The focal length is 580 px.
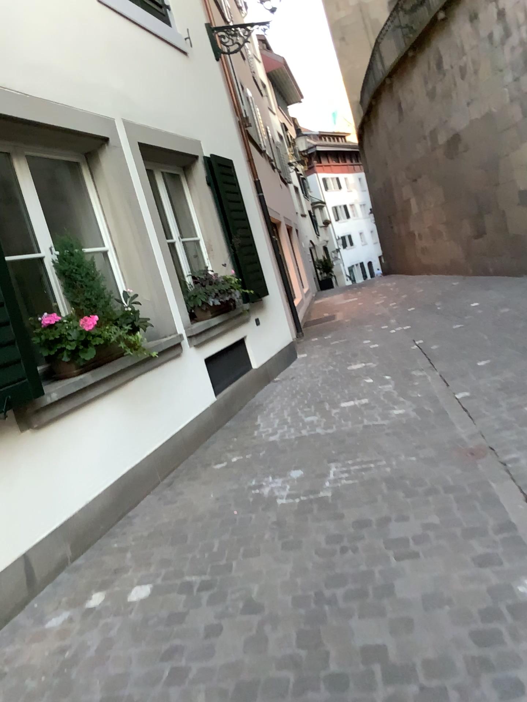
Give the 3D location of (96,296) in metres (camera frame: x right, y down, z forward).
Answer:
(-1.05, -0.30, 3.68)

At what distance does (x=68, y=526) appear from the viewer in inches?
116

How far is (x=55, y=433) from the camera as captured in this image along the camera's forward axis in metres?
3.07

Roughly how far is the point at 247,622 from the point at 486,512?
3.84ft

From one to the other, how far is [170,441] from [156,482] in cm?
35

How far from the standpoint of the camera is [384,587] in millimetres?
2203

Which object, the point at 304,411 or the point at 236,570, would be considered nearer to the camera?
the point at 236,570

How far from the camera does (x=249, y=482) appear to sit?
3.56 metres

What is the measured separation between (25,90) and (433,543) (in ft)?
10.7

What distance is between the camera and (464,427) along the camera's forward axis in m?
3.68

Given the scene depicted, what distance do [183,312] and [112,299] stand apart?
905mm

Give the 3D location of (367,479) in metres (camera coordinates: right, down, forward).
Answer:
(0.58, 0.76, 3.22)

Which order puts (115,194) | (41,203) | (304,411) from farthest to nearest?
(304,411) → (115,194) → (41,203)

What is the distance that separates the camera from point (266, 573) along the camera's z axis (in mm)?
2488

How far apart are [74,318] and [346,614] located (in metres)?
2.34

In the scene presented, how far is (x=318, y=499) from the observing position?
3107 mm

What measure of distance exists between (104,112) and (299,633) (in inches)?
143

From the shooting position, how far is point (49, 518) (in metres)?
2.88

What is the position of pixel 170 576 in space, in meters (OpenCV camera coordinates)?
(-0.42, 1.06, 2.65)

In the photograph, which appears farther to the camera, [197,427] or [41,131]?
[197,427]

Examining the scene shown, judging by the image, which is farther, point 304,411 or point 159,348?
point 304,411

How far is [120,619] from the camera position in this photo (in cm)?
238

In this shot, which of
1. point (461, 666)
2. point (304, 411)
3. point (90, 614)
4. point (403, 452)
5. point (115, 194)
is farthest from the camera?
point (304, 411)
